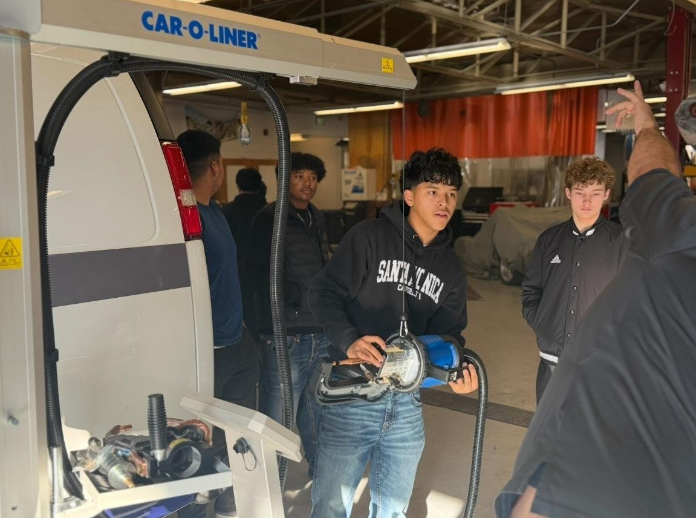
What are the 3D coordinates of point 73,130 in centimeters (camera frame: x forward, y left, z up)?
(222, 91, 43)

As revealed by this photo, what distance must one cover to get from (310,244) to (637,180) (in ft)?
8.20

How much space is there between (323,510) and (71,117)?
1663mm

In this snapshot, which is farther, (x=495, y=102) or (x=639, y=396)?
(x=495, y=102)

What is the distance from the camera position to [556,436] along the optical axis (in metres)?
1.24

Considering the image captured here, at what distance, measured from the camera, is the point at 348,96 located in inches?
713

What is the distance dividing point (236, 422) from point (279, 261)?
0.51 m

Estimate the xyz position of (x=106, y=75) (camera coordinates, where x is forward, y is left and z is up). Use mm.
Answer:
(1453, 523, 396)

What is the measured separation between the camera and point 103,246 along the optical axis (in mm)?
2281

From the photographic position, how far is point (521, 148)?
15141 millimetres

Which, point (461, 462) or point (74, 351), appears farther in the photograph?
point (461, 462)

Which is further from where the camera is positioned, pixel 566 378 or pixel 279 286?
pixel 279 286

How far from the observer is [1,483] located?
1.25 metres

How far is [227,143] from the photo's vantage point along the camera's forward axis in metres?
17.8

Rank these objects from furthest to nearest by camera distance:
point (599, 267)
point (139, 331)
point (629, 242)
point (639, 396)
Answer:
point (599, 267), point (139, 331), point (629, 242), point (639, 396)

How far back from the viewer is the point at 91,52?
7.71 feet

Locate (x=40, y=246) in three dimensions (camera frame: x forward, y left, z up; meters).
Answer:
(1.42, 0.65, 0.03)

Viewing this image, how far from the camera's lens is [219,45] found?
1.48 metres

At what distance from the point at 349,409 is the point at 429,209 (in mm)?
814

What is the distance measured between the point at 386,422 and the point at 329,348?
15.7 inches

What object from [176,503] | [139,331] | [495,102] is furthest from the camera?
[495,102]

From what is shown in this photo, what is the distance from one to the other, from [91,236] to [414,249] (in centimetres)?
119

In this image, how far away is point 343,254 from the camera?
2.63 m
